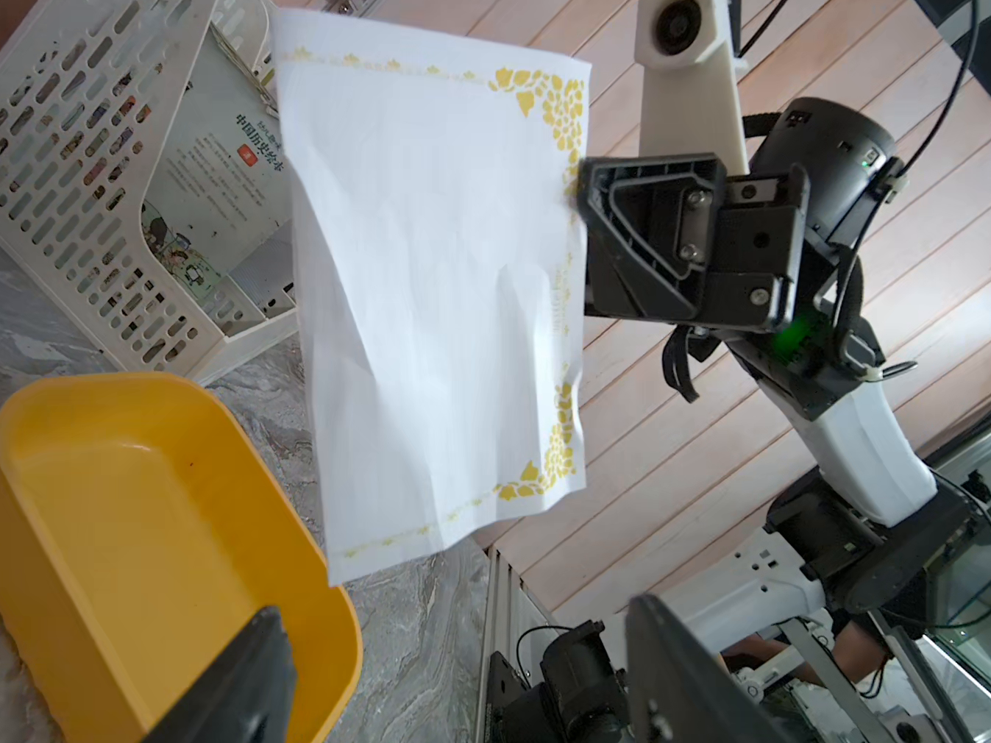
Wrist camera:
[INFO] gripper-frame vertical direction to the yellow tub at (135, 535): Down.
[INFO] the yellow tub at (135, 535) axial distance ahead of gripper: 16.7 cm.
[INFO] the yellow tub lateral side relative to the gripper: Left.
